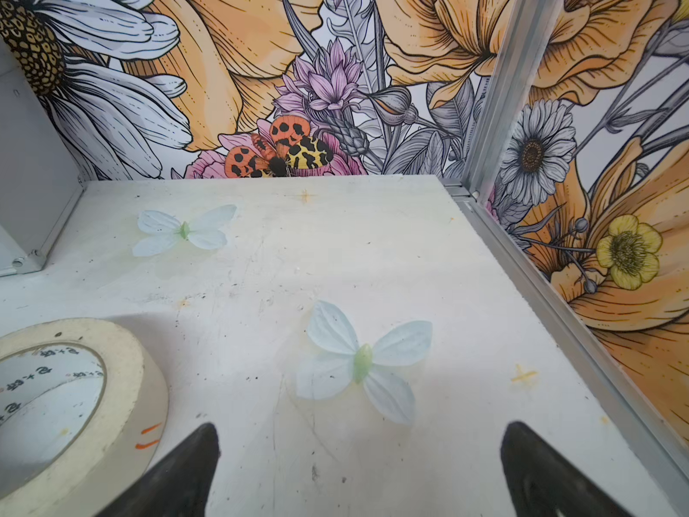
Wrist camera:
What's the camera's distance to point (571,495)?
It's 59 mm away.

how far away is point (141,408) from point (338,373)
Best guess: 117 mm.

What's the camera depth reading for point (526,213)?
The camera is 387 mm from point (526,213).

